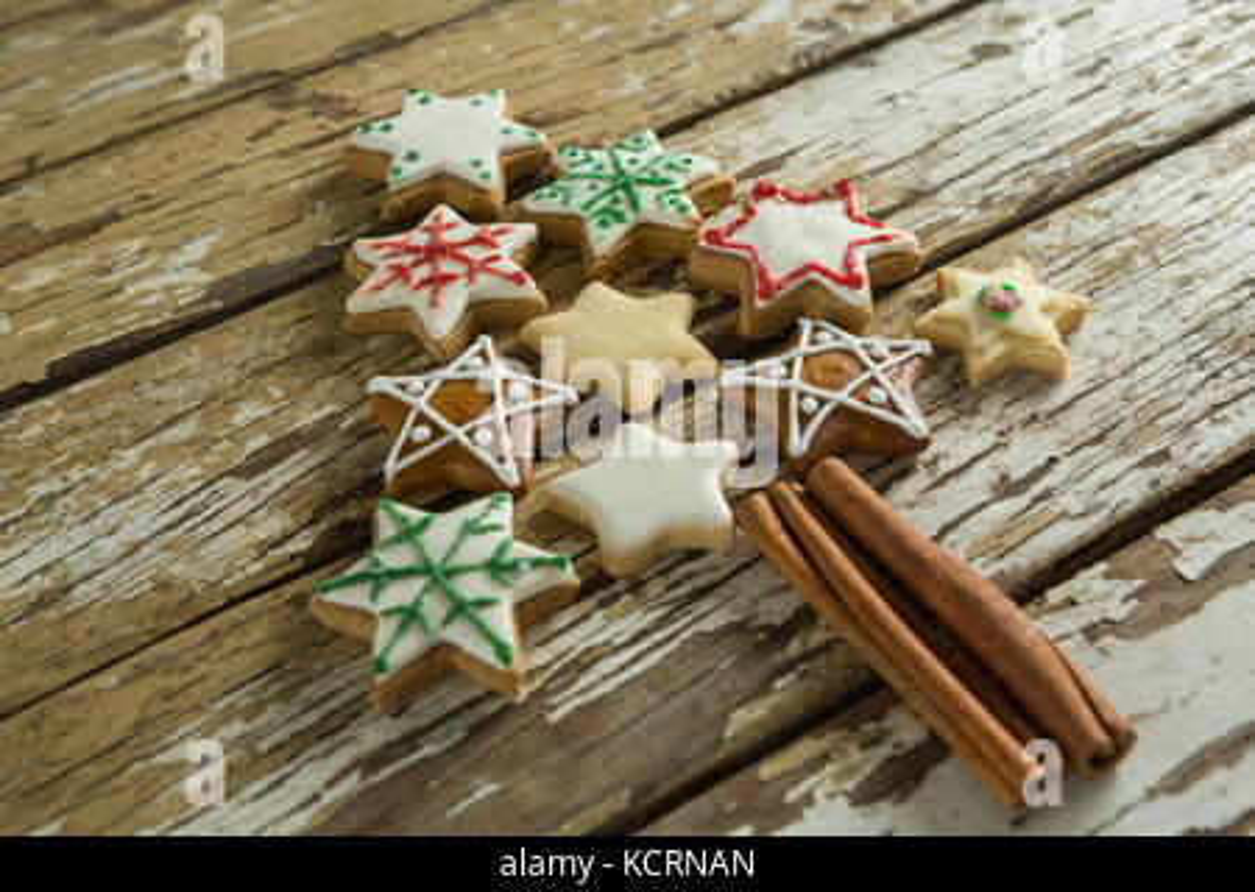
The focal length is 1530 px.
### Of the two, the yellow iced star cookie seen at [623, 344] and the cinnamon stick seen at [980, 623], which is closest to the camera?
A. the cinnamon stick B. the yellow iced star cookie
A

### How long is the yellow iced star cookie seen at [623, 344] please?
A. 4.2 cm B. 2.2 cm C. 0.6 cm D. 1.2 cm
A

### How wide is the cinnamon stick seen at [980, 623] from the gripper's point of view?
1.2 cm

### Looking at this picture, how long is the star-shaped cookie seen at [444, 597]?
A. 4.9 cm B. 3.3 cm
A

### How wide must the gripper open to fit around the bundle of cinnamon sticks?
2.6 cm

